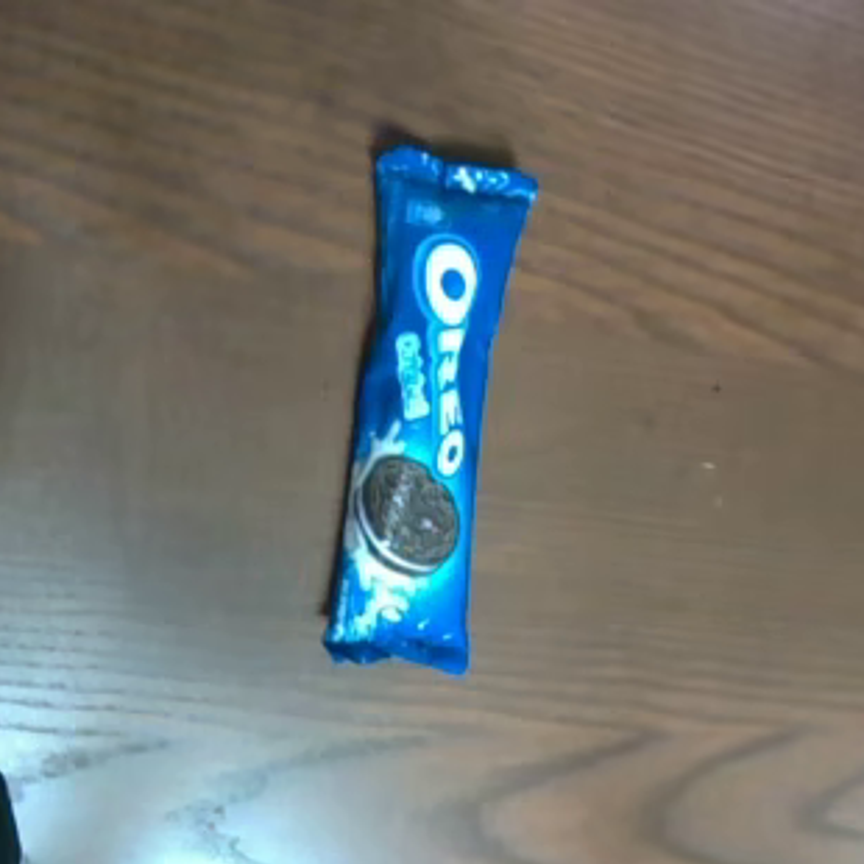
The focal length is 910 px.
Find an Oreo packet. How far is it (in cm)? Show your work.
Position in the image: (452, 207)
Edge pixels: (402, 656), (458, 165)
Span in pixels = √((458 − 402)² + (656 − 165)²) = 494 px
Physical span ≈ 19.2 cm
Distance = focal length × physical span / span in pixels = 910 × 19.2 / 494 = 35.4 cm
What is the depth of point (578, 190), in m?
0.385
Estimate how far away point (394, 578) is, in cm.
35.1
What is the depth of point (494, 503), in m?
0.387
